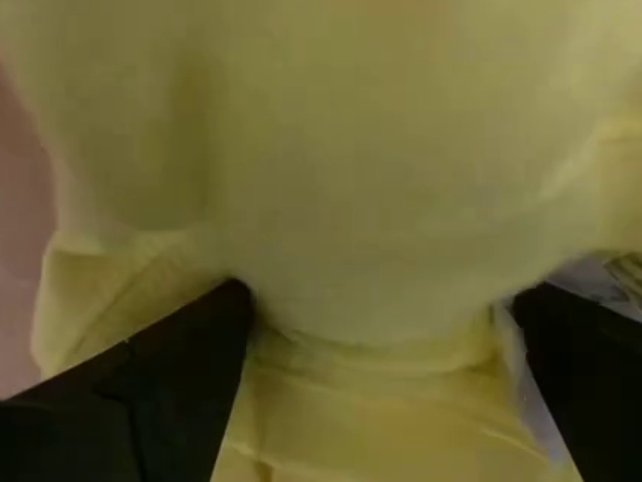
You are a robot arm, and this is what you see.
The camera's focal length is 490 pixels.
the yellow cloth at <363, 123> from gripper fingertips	4.1 centimetres
